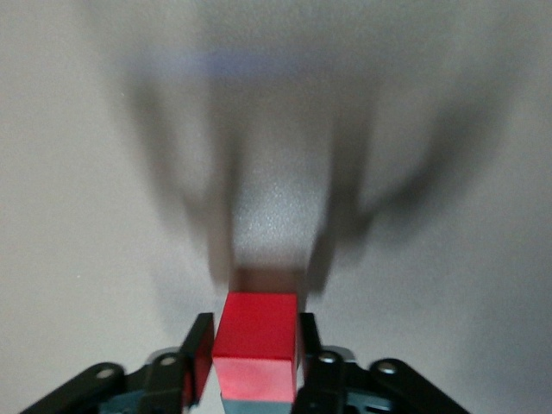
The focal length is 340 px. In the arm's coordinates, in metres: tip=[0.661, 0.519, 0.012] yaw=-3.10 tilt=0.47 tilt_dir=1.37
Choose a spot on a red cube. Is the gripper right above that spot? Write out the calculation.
Red cube: at (257, 337)
Going straight down, the gripper lands at: (256, 329)
Gap right in the image ≈ 0.004 m
Gap up in the image ≈ 0.017 m (measured parallel to the ground, though from here the point appears below the landing spot)
Image right, in the arm's axes = (cos(yaw), sin(yaw)) = (cos(-3.10), sin(-3.10)) = (-0.999, -0.042)
Image up, in the arm's axes = (-sin(yaw), cos(yaw)) = (0.042, -0.999)
Move = gap right × image right + gap up × image up = 0.004 × (-0.999, -0.042) + 0.017 × (0.042, -0.999) = (-0.003, -0.017) m
New position = tip + move = (0.661, 0.519) + (-0.003, -0.017) = (0.658, 0.502) m
Length of the move = √((-0.003)² + (-0.017)²) = 0.017 m
Lined up (within 0.02 m)? 0.017 < 0.02, so yes
